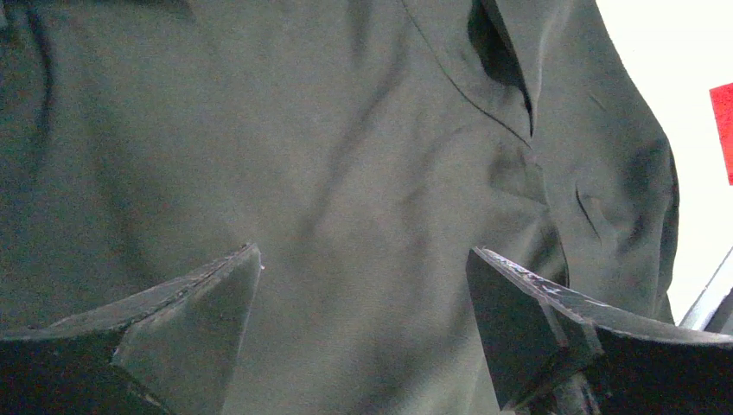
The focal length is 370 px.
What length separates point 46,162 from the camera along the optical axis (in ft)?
0.485

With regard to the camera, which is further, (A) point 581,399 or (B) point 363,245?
(B) point 363,245

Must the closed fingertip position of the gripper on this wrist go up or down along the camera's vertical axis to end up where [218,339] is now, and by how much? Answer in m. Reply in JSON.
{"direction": "down", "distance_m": 0.020}

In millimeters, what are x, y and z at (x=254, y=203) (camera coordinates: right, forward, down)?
(-55, 179, -4)

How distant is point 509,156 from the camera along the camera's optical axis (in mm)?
221

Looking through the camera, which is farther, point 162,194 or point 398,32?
point 398,32

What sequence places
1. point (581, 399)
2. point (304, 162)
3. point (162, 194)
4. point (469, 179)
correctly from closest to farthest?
point (581, 399) < point (162, 194) < point (304, 162) < point (469, 179)

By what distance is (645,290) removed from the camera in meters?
0.267

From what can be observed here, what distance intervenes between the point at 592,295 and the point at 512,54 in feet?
0.558

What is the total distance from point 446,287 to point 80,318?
0.559 ft

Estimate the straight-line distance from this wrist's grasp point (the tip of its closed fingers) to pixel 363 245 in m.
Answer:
0.049

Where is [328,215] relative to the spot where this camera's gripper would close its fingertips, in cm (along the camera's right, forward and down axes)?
(-1.8, 4.3, -1.7)

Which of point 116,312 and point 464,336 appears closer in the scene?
point 116,312

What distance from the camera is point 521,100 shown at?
0.219m

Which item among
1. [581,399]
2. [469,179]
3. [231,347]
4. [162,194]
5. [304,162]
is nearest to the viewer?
[581,399]

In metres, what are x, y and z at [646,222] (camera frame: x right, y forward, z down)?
(0.213, 0.282, 0.009)

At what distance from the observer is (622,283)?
0.875 feet

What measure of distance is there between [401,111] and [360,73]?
0.031 metres

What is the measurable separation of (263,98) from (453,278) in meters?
0.141

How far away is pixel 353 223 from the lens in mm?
197

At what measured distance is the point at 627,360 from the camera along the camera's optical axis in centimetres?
5.9

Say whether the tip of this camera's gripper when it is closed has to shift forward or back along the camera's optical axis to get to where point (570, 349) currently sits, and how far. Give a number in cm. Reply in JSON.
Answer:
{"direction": "back", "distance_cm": 7.3}

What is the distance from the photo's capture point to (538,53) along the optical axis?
0.218m

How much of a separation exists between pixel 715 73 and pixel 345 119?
1.289 ft

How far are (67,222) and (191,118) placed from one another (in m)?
0.066

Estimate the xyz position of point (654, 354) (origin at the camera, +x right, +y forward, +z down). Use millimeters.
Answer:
(42, 54, 21)

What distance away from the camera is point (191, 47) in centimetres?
17.3
